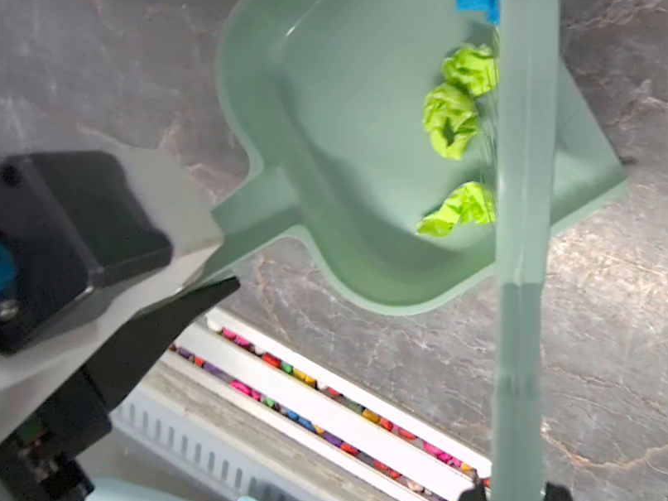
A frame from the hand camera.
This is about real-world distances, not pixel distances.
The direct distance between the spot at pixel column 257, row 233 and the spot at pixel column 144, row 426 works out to 24.8 centimetres.
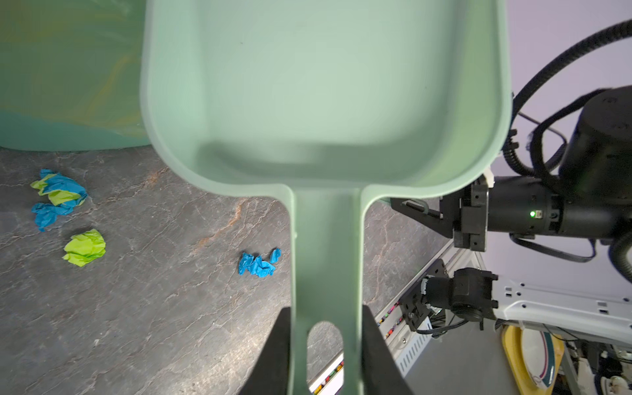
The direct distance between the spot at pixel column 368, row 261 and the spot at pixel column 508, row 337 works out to 58.8 centimetres.
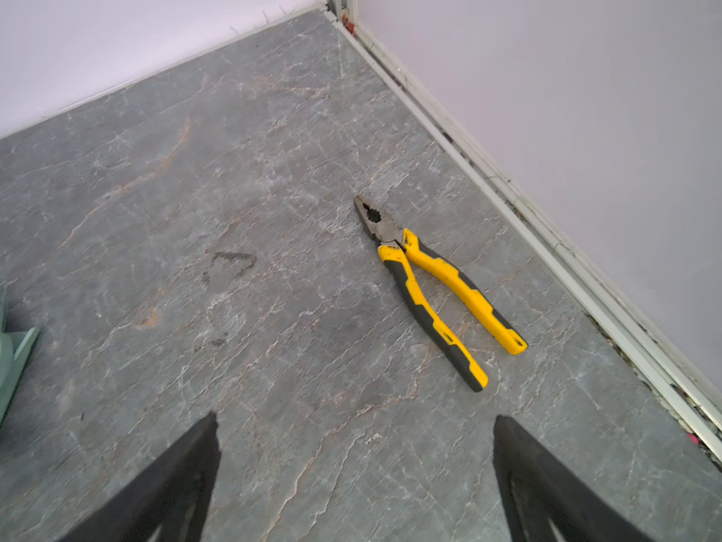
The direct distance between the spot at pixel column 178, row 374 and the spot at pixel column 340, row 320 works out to 13.2 centimetres.
